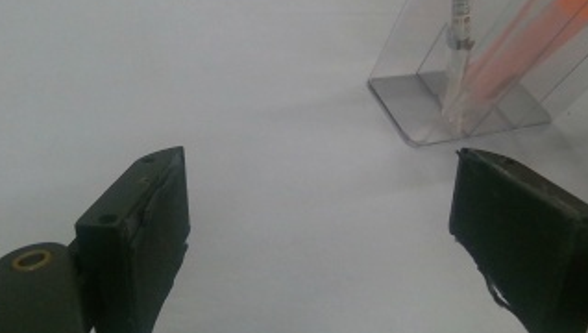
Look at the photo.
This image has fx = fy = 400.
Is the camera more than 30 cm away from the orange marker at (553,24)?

Nope.

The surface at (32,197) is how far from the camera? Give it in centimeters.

16.0 cm.

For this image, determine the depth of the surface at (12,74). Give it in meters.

0.197 m.

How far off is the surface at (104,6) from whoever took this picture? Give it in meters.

0.248 m.

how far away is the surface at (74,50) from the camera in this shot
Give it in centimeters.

21.8 cm.

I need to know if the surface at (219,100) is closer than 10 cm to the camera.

Nope.

